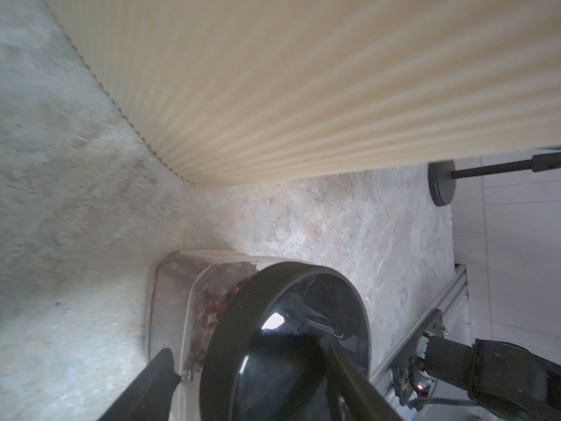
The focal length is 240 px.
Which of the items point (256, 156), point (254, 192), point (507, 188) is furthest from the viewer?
point (507, 188)

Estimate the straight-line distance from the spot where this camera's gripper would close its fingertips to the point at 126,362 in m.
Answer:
0.105

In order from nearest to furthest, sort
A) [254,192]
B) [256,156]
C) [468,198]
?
[256,156]
[254,192]
[468,198]

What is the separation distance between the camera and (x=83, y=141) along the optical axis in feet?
0.419

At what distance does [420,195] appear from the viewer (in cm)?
48.1

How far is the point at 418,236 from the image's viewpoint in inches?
18.51

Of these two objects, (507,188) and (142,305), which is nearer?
(142,305)

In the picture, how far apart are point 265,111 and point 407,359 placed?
471 millimetres

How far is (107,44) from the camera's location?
10.1cm

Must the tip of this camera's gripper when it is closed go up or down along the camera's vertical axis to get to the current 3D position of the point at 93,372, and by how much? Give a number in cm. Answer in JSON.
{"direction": "down", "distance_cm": 3.7}

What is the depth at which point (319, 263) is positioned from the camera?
0.274 metres

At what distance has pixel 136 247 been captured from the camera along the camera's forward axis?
0.145m

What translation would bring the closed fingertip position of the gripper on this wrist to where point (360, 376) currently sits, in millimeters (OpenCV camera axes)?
(37, -5, -16)

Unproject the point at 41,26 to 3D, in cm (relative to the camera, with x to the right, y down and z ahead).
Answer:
(-13.2, -9.6, 11.8)

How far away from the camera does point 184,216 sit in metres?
0.168

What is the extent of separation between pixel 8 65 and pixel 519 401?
564 mm

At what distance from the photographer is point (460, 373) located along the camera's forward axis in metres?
0.382

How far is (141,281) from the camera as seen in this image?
14.5 centimetres

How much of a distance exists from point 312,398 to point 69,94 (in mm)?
192

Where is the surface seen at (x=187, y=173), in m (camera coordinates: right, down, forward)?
(-0.064, -0.023, 0.154)

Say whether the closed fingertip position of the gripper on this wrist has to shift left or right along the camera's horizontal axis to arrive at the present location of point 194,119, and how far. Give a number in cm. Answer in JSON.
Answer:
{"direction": "left", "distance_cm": 2.6}

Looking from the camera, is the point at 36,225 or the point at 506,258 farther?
the point at 506,258

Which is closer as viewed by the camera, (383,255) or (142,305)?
(142,305)

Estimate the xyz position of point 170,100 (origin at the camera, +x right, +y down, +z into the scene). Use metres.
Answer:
(-0.049, -0.045, 0.100)

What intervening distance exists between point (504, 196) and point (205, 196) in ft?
2.237

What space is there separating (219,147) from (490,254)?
29.09 inches

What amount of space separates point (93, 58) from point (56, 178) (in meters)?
0.065
